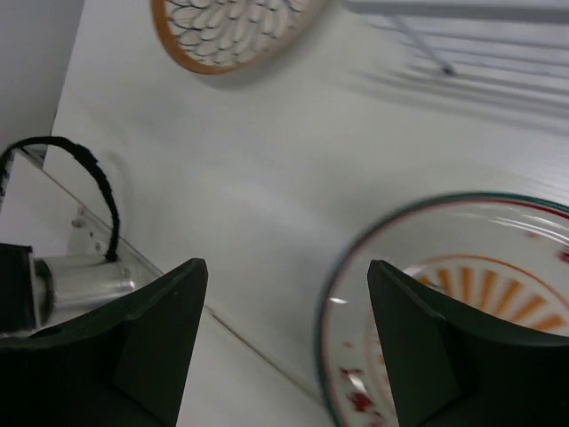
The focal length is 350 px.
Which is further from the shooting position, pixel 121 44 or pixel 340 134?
pixel 121 44

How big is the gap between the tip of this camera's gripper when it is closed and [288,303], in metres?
0.136

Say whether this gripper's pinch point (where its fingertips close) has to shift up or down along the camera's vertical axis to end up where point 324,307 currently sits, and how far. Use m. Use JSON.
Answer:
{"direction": "down", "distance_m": 0.040}

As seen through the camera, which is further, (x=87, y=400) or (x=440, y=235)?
(x=440, y=235)

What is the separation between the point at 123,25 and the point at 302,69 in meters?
0.268

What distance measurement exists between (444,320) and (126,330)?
0.241ft

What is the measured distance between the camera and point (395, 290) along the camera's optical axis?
112mm

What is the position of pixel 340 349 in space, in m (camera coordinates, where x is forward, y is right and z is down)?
(0.241, 0.034, 0.091)

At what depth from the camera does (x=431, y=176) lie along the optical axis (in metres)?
0.225

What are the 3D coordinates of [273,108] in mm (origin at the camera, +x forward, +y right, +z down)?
(292, -15, -91)

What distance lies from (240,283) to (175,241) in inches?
3.53

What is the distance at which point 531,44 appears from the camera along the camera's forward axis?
0.199 metres

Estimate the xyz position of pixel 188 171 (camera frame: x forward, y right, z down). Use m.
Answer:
(0.341, -0.100, -0.045)

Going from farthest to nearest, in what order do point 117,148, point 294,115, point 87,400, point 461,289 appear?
point 117,148
point 294,115
point 461,289
point 87,400

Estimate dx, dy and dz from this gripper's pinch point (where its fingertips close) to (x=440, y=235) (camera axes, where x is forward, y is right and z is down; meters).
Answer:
(0.067, 0.096, -0.011)

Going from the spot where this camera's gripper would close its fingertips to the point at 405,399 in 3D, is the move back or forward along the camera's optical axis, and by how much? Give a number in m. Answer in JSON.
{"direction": "back", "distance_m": 0.046}

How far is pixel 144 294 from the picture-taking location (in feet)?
0.335

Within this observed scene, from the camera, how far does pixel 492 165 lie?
0.207 m

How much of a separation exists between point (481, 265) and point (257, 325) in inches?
6.92

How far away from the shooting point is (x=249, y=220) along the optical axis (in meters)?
0.300

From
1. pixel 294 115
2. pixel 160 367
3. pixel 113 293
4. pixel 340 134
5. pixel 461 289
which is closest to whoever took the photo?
pixel 160 367

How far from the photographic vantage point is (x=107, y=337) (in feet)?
0.234

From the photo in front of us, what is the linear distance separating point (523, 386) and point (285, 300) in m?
0.232

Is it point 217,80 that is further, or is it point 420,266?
point 217,80

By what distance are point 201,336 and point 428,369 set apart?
0.273 meters

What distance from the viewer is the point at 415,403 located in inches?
3.72

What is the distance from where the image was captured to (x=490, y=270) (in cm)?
20.1
